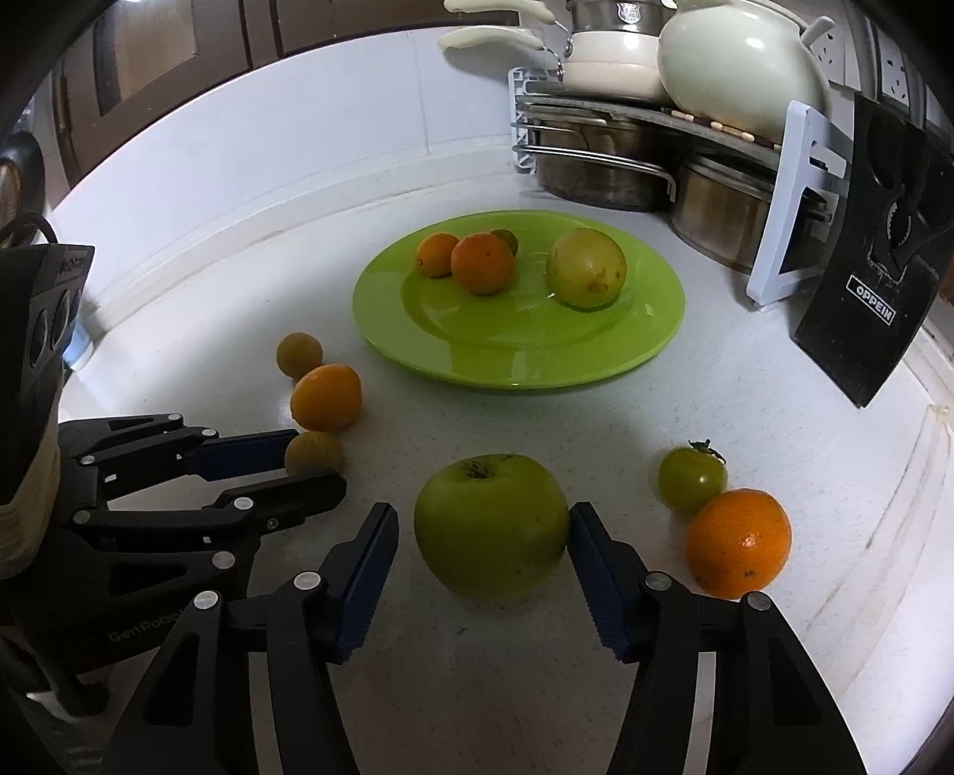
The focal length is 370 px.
Depth reading at the yellow-green fruit at pixel (x=299, y=353)? Report lengths in inches. Answer in JSON. -> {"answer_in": 8}
How far are the yellow-green fruit at pixel (x=299, y=353) and the plate at pixel (x=514, y=337) from each other? Report lengths in inches. Answer in JSON. -> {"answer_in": 5}
Does the green apple at pixel (x=492, y=517) measure less than 1 inch from side to side? Answer in JSON. -> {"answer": false}
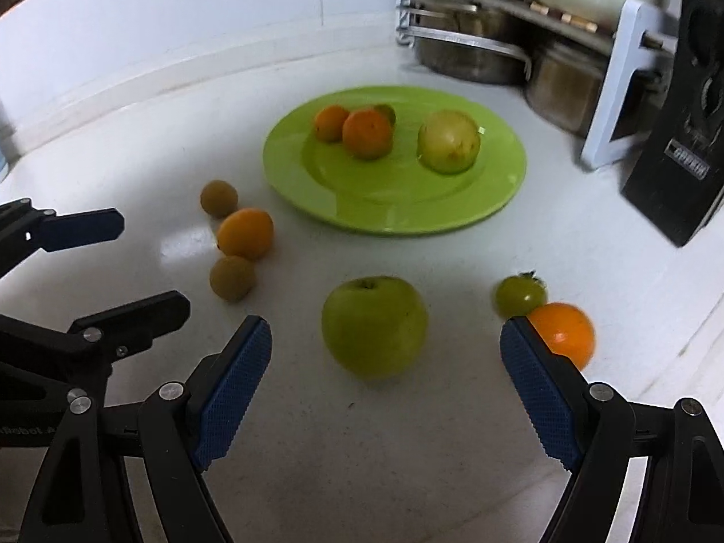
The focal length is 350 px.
Depth reading at the green apple at pixel (x=373, y=318)? Report lengths in inches. Answer in JSON. -> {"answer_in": 6}
How far are the green plate at pixel (x=392, y=195) and the green apple at pixel (x=373, y=318) from each other? Report lengths in inches. Answer in JSON. -> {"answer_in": 5}
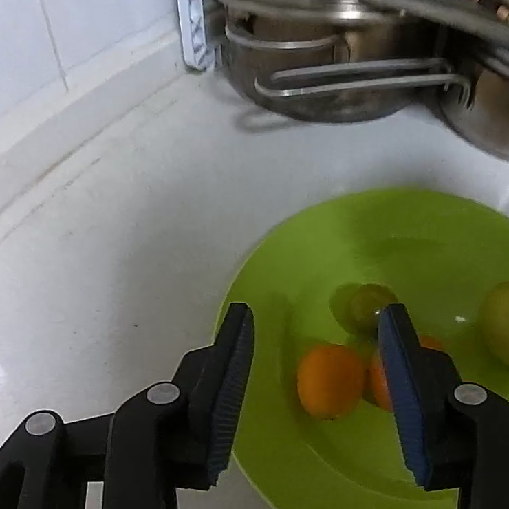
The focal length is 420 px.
Depth reading at the small orange at pixel (x=330, y=372)? Report lengths in inches. Answer in JSON. -> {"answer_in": 7}
How far are the green plate at pixel (x=338, y=478) and the small orange at pixel (x=330, y=372) from each other? Report lengths in inches. Answer in JSON. -> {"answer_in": 2}
